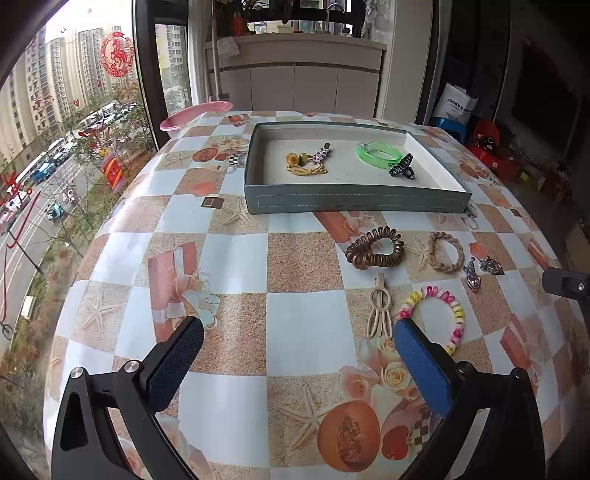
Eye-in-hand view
The camera is separated from the round table at (236, 266) by 19.4cm.
When the grey tray at (354, 203) and the beige clip at (379, 311) are compared by distance to the camera, the closer is the beige clip.
The depth of the star clip at (321, 153) is 30.8cm.
The estimated depth of the spot at (115, 350) from the camera is 12.7cm.
